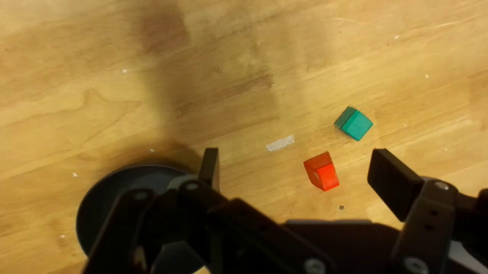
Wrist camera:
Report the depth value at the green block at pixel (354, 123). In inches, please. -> 15.0 inches
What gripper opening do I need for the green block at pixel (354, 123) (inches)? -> 1.7 inches
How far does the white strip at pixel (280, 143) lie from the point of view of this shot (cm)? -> 38.8 centimeters
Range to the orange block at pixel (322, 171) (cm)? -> 38.3 centimeters
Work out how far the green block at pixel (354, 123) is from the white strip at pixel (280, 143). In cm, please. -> 10.4 centimeters
